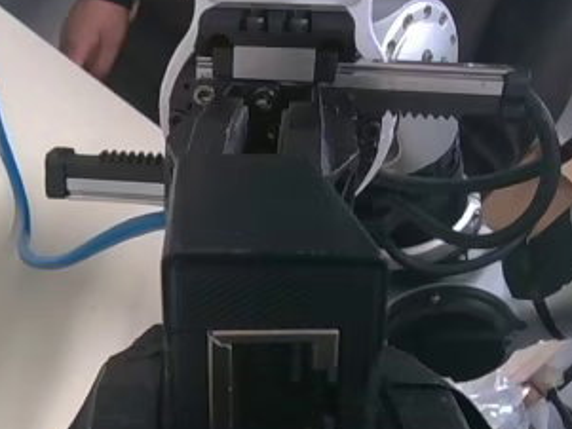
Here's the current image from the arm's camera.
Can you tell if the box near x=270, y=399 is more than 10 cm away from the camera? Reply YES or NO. NO
